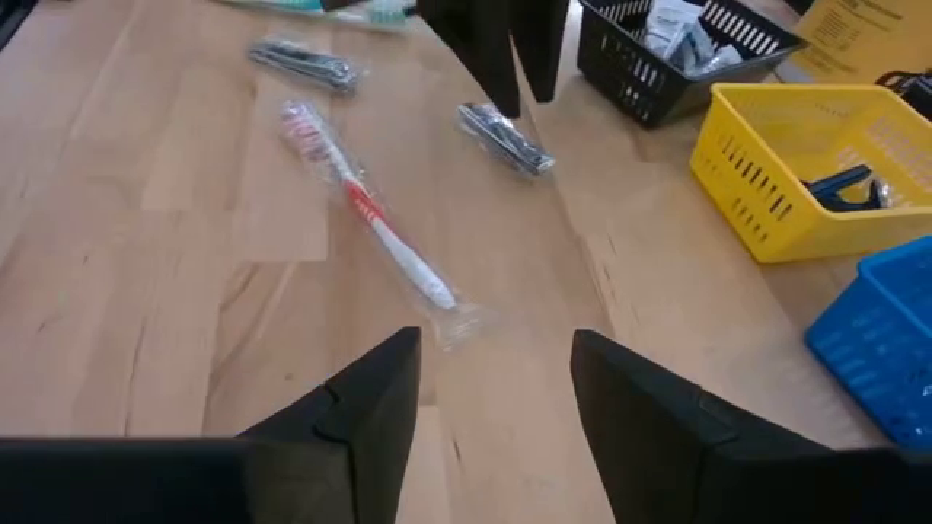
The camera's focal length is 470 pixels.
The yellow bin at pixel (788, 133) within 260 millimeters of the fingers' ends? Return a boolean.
false
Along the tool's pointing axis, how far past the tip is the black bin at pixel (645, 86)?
about 256 millimeters
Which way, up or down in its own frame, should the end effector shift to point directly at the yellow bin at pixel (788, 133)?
up
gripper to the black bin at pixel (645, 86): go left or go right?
right
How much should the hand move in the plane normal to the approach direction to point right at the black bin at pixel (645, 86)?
right 117 millimeters, up 58 millimeters
